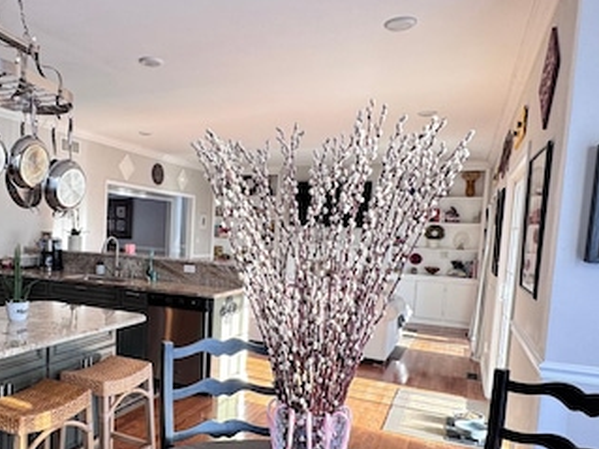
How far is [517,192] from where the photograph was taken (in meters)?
4.06

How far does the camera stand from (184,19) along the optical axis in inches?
115

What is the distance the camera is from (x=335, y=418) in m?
0.92

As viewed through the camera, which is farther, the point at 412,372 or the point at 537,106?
the point at 412,372

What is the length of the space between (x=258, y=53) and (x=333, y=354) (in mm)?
2968

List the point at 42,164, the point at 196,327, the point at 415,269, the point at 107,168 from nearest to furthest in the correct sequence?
the point at 42,164, the point at 196,327, the point at 107,168, the point at 415,269

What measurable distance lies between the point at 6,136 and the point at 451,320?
6648 millimetres

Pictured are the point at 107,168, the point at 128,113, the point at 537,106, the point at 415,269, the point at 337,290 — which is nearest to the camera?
the point at 337,290

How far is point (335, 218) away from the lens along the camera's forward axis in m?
0.87

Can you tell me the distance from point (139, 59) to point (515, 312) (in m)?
2.87

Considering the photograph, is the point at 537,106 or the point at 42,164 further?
the point at 537,106

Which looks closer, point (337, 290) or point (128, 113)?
point (337, 290)

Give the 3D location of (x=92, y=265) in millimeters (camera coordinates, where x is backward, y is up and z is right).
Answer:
(-4903, -430, -2169)

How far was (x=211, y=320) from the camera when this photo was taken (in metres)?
3.94

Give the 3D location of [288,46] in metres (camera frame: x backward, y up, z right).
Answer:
(-3.39, 1.12, -0.12)

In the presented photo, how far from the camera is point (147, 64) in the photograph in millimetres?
3623

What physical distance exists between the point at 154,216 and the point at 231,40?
6.07 meters

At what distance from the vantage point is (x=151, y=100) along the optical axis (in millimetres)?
4587

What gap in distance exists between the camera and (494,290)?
16.9ft

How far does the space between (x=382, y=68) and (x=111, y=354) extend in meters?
2.75

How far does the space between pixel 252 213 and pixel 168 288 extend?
343 centimetres

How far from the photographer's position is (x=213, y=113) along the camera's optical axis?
5.15 m

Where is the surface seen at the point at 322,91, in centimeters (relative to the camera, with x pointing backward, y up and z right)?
(-446, 109, 12)
